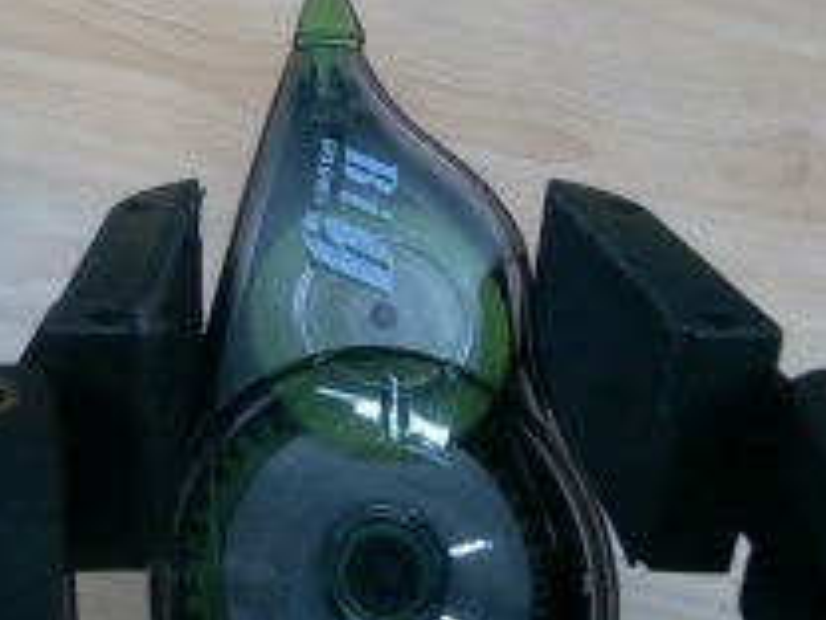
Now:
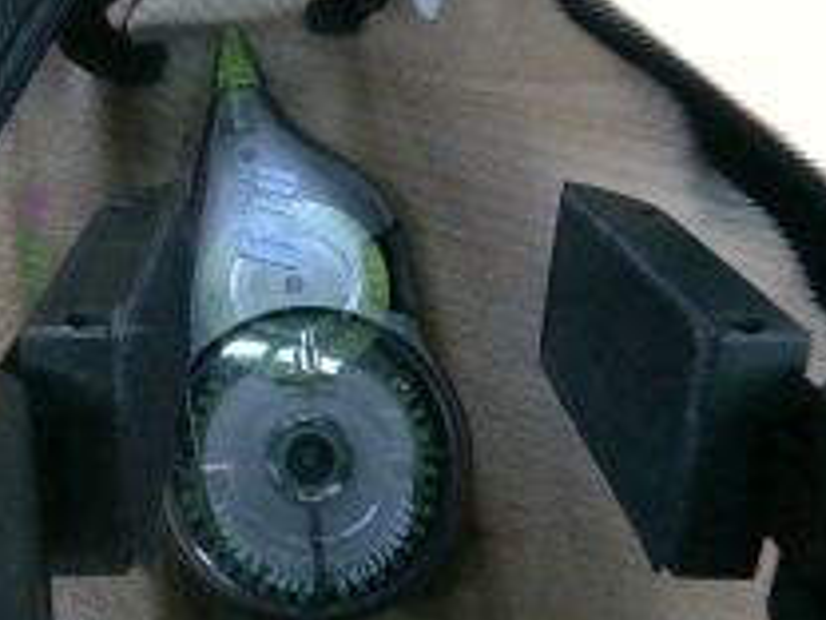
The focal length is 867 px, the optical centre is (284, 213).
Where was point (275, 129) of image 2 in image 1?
moved
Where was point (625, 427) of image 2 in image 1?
on the gripper
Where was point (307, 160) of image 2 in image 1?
moved
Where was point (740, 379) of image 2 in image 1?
on the gripper
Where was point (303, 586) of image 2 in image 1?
out of view
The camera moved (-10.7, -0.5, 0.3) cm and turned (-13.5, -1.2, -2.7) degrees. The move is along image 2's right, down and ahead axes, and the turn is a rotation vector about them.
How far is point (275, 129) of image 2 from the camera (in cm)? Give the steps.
Same point in image 1: it moved, so can't triangulate
Estimated depth ≈ 14.3 cm
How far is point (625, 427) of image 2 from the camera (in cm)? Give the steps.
Same point in image 1: it moves with the camera, so can't triangulate
Estimated depth ≈ 8.3 cm
